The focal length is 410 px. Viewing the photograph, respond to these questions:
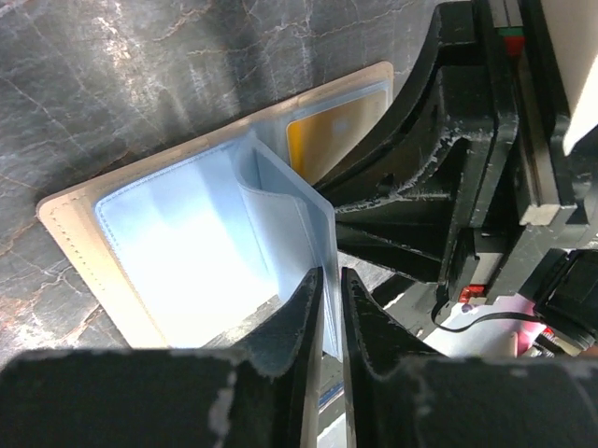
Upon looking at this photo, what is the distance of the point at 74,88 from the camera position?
0.408 feet

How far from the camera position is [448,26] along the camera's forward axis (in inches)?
4.24

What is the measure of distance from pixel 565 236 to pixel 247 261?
13.4 cm

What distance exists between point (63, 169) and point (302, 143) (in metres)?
0.090

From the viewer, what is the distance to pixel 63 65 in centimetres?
12.0

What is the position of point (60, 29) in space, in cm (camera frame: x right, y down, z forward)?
(-6.4, -5.3, 11.5)

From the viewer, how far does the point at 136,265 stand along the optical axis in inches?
6.54

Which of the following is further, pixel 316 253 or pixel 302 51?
pixel 302 51

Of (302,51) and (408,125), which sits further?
(302,51)

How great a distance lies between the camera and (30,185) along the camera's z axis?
130mm

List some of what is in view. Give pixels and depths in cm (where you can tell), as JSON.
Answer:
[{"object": "card holder", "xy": [65, 219], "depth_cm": 14.0}, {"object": "clear blue sleeve page", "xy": [299, 219]}]

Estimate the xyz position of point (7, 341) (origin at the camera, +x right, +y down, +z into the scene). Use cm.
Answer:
(-10.2, 4.1, 15.1)

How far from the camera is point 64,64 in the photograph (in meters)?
0.120

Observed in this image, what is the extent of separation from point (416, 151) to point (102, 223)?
0.110 metres

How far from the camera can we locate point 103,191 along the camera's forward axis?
0.144 meters

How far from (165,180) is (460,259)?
0.110 metres

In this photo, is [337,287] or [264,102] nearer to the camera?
[337,287]

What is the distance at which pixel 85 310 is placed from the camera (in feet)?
0.537
